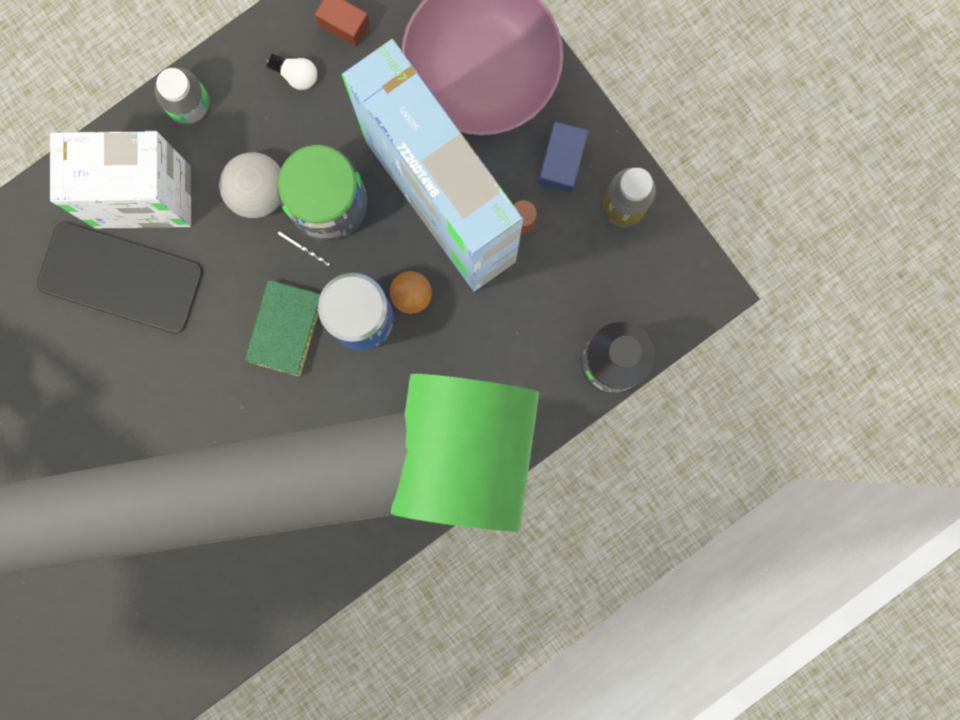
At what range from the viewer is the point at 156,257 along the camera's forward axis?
158.7cm

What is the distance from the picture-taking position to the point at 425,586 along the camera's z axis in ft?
7.126

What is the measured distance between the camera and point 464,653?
2166mm

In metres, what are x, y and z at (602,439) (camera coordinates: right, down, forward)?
(0.175, 0.113, 2.186)

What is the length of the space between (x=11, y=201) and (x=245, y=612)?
1.616 ft

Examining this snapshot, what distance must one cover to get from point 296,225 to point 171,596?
0.401 metres

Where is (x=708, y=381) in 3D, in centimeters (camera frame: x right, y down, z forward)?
(32.7, 3.1, 219.1)

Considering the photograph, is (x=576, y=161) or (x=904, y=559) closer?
(x=904, y=559)

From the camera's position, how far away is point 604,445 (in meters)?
2.185

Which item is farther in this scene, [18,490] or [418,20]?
[418,20]

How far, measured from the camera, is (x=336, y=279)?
57.98 inches

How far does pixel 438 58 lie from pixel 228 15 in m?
0.725

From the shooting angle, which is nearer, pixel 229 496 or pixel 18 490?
pixel 229 496

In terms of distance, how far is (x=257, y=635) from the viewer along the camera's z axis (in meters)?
1.570

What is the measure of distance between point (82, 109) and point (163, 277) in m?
0.733

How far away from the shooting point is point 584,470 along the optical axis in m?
2.183

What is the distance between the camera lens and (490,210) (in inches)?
51.58

